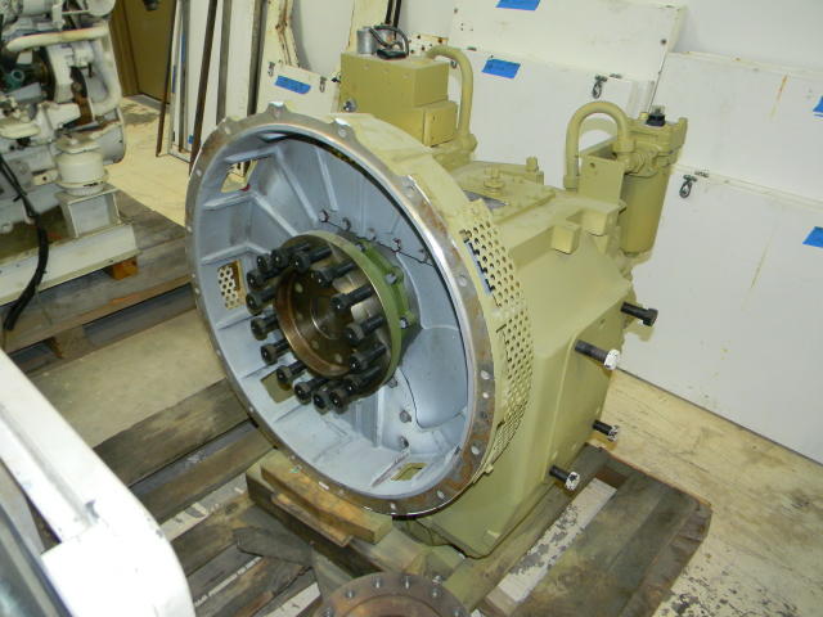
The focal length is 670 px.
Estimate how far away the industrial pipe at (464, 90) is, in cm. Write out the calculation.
Endpoints: (438, 44), (472, 138)
Real size ≈ 17.7 cm
Size in the image = sqrt((472 - 438)^2 + (138 - 44)^2) = 100 px
Distance = focal length * real size / size in the image = 670 * 17.7 / 100 = 118.6 cm
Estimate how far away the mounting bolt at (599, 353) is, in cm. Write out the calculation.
Endpoints: (574, 348), (619, 361)
Real size ≈ 8.7 cm
Size in the image = sqrt((619 - 574)^2 + (361 - 348)^2) = 47 px
Distance = focal length * real size / size in the image = 670 * 8.7 / 47 = 124.0 cm
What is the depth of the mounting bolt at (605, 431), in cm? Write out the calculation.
Endpoints: (592, 426), (617, 435)
Real size ≈ 6.3 cm
Size in the image = sqrt((617 - 592)^2 + (435 - 426)^2) = 27 px
Distance = focal length * real size / size in the image = 670 * 6.3 / 27 = 156.3 cm
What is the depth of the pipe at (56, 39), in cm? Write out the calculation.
Endpoints: (3, 47), (109, 29)
Real size ≈ 31.6 cm
Size in the image = sqrt((109 - 3)^2 + (47 - 29)^2) = 108 px
Distance = focal length * real size / size in the image = 670 * 31.6 / 108 = 196.0 cm
